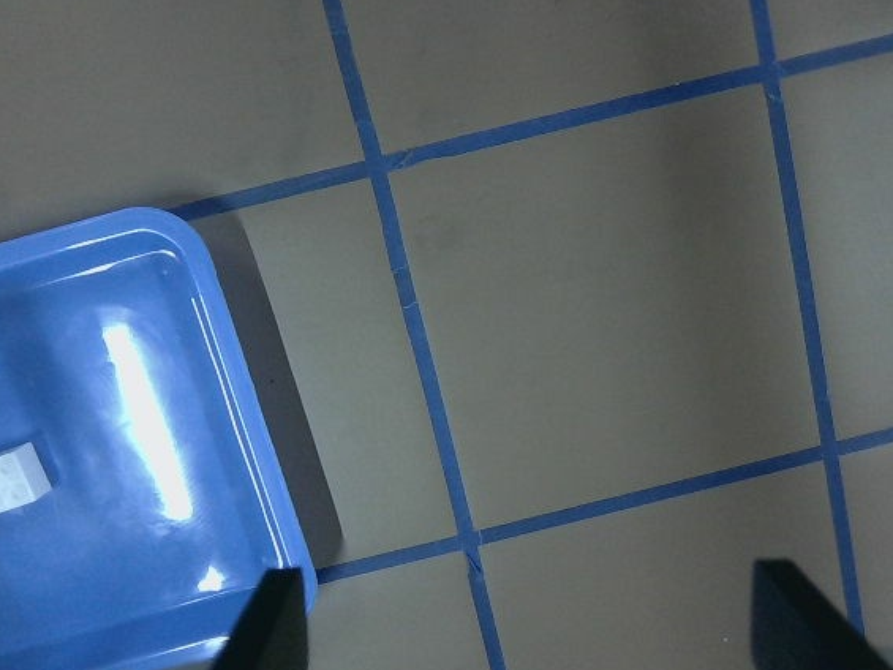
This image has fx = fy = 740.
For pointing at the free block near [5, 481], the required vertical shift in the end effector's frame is down.
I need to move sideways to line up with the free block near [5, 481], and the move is 28.2 centimeters left.
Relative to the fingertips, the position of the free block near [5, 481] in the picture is higher.
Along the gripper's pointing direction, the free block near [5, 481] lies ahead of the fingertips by 25.7 centimeters.
